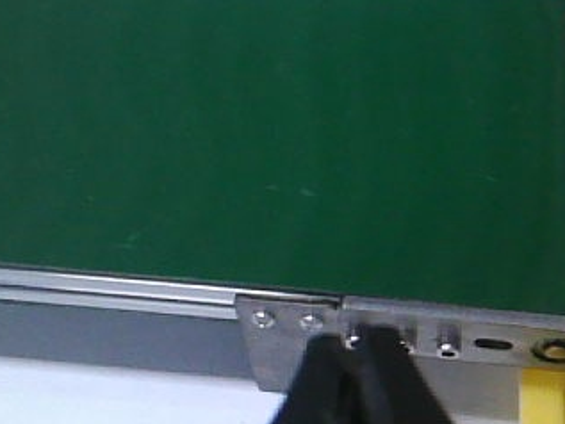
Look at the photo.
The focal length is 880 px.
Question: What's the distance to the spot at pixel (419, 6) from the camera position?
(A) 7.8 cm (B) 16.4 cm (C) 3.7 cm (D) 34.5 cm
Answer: (D)

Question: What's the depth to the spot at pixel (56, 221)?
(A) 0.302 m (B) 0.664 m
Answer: (A)

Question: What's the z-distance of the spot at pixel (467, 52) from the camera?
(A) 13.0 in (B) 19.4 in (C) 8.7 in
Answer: (A)

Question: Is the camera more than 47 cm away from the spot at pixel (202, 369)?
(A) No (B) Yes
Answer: (A)

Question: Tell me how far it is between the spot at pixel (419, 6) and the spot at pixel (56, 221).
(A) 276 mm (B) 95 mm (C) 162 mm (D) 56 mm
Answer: (C)

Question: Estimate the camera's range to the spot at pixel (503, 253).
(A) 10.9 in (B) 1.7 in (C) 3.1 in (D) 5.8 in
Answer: (A)

